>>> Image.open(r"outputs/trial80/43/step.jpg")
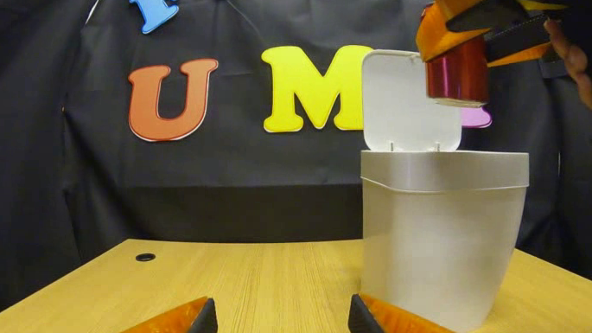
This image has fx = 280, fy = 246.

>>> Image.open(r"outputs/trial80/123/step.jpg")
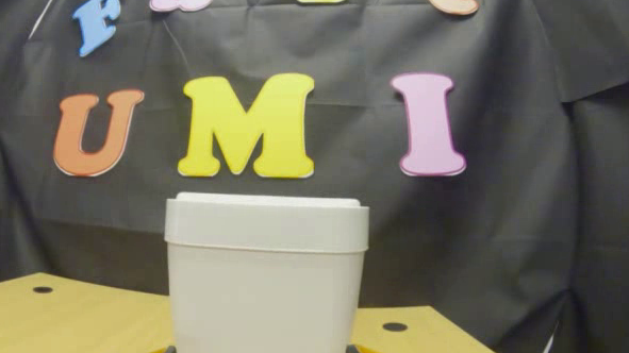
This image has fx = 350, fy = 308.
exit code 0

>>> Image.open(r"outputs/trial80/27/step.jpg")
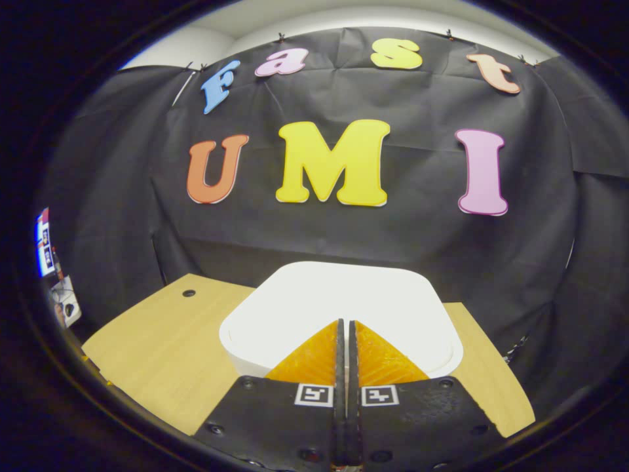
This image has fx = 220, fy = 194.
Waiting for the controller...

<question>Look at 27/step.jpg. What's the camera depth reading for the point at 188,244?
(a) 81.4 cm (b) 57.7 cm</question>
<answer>a</answer>
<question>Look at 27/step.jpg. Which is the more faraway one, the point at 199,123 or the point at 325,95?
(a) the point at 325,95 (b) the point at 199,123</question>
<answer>b</answer>
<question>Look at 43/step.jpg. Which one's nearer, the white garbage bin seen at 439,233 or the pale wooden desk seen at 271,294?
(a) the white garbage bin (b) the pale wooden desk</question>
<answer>a</answer>
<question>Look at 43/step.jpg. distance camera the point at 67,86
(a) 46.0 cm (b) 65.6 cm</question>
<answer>b</answer>
